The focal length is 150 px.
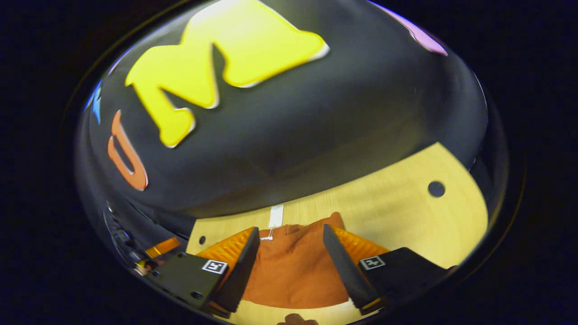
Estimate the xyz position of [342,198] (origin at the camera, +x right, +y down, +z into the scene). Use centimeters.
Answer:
(15.3, 10.6, 39.0)

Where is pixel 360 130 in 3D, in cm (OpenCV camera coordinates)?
(14.9, -8.6, 27.5)

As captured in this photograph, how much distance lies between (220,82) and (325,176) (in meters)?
0.350

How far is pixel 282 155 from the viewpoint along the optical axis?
311 mm

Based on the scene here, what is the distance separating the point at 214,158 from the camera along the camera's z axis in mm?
306

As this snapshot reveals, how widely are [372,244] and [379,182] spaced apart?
34.2 cm

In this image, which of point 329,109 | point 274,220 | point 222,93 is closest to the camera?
point 222,93

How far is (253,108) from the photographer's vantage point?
9.04 inches

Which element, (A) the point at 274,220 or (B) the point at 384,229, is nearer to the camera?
(B) the point at 384,229

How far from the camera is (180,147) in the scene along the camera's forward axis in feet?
0.893

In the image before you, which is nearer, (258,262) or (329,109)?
(329,109)

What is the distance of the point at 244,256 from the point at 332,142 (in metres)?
0.280

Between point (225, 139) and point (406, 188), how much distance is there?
46.8 cm

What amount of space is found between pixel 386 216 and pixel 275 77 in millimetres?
402

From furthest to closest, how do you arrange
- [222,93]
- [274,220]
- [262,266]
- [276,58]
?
[274,220]
[262,266]
[222,93]
[276,58]

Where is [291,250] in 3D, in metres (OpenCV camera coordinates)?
(0.004, 0.239, 0.308)

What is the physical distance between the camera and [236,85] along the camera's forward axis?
195mm

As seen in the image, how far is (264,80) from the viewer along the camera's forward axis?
0.192 metres

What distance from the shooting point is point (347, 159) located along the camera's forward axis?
1.111 feet

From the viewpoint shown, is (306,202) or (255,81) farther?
(306,202)

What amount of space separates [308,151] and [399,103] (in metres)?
0.251

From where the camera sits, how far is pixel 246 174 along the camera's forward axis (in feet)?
1.146

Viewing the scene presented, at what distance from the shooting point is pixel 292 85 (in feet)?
0.661
